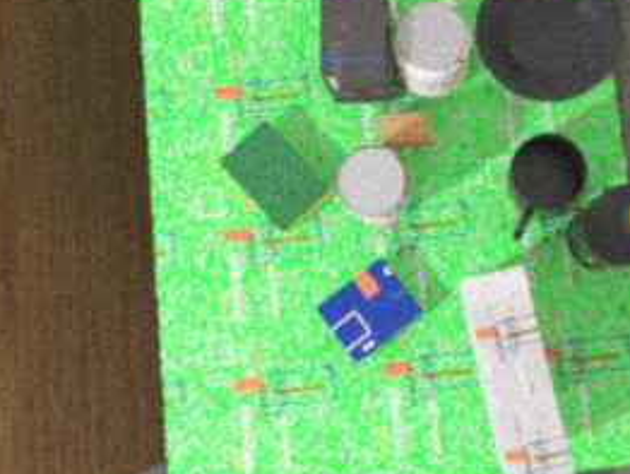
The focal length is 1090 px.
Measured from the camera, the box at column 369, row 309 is 118 cm away.
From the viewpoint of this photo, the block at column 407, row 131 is 117 cm away.
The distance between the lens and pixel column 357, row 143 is 122 cm.
